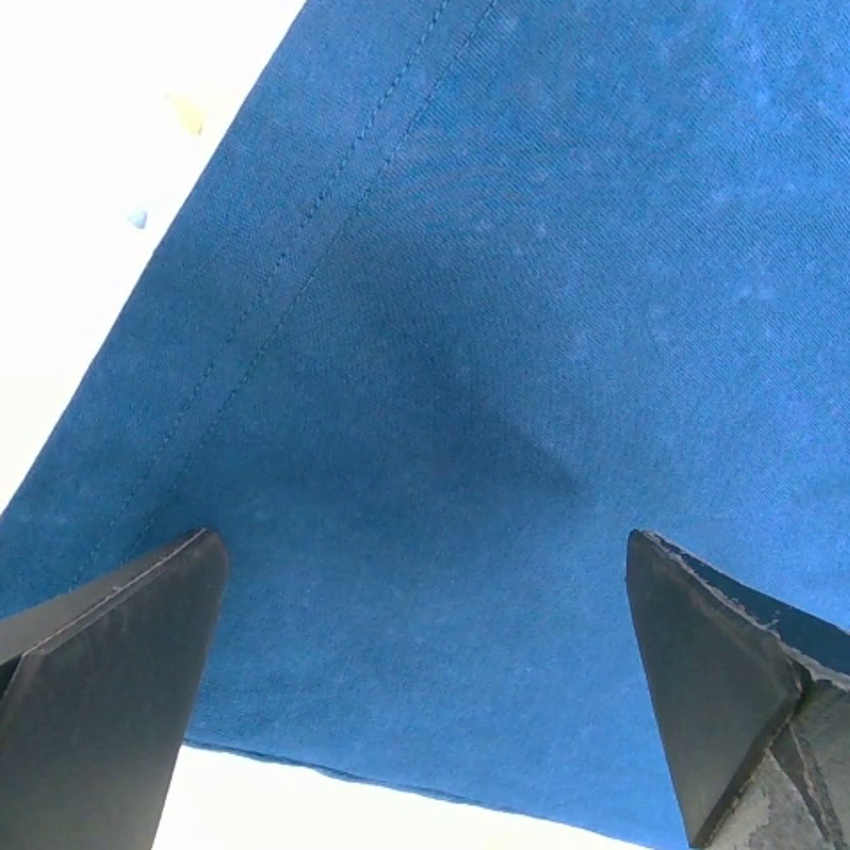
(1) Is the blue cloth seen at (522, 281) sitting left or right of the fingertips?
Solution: Right.
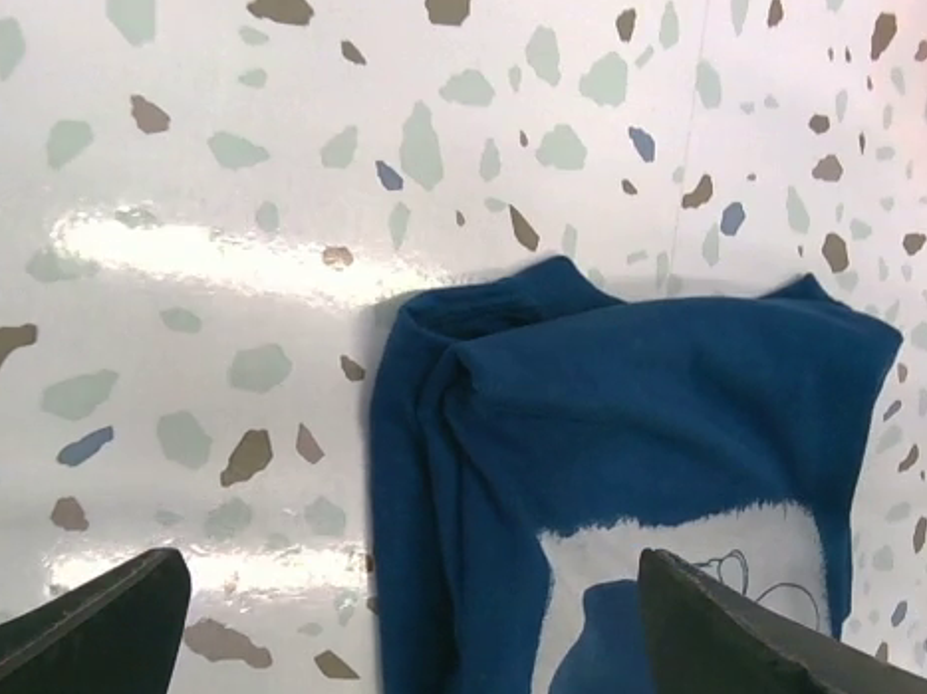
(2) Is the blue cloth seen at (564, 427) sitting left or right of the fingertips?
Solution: Right.
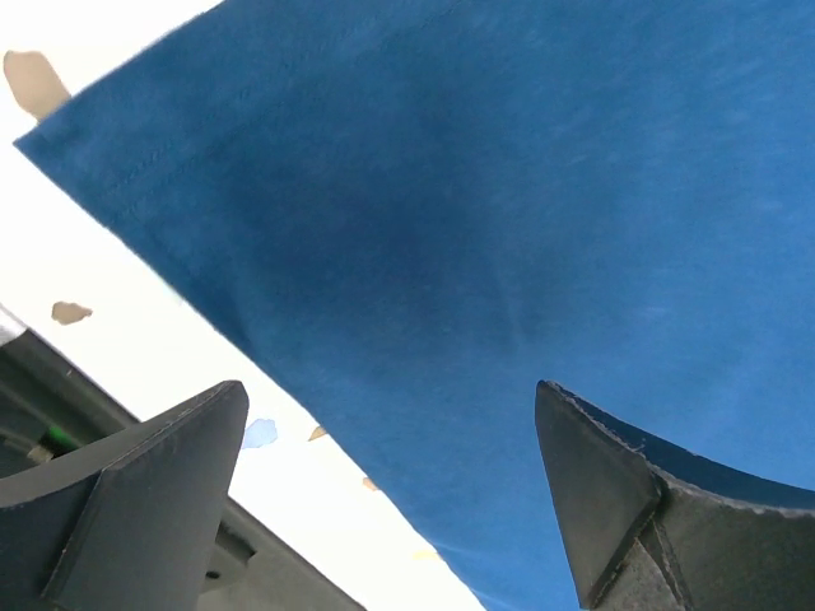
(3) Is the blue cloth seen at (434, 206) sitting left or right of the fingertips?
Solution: Right.
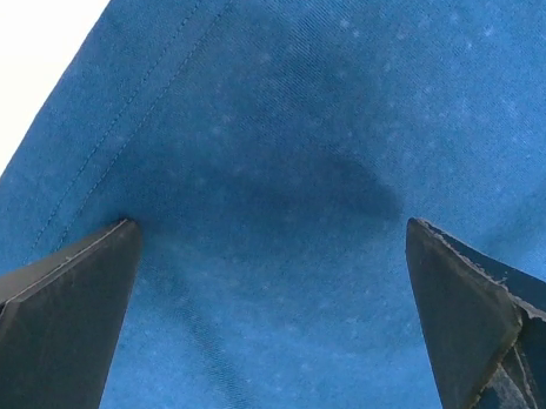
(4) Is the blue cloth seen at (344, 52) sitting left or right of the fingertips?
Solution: Right.
